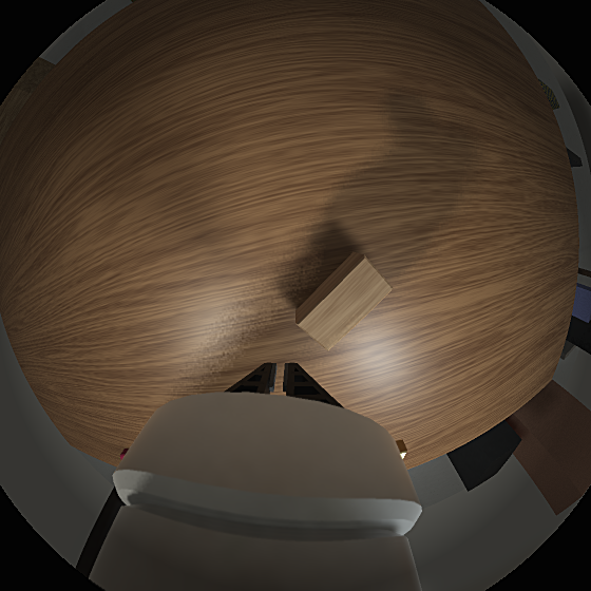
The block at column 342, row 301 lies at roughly 5.9 inches from the camera.
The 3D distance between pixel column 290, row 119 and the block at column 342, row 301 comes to 6.1 inches.
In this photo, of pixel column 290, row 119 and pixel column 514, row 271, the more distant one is pixel column 514, row 271.
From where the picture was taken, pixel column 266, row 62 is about 4.7 inches away.
